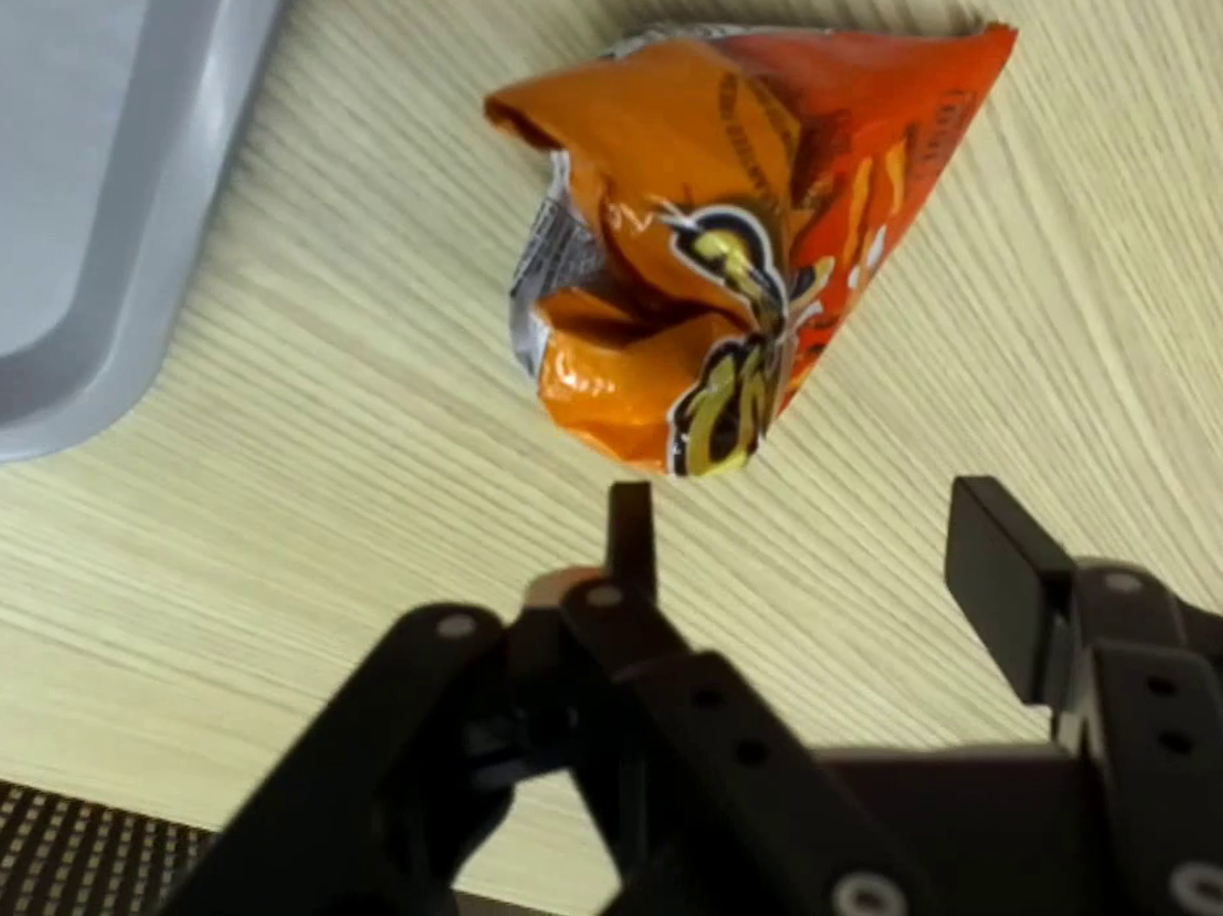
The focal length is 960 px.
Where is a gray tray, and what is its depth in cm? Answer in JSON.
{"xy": [19, 101], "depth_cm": 18.1}
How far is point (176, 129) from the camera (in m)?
0.18
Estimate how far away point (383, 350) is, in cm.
24.0
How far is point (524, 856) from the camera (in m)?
0.48
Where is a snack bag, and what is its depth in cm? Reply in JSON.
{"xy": [753, 144], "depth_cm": 14.9}
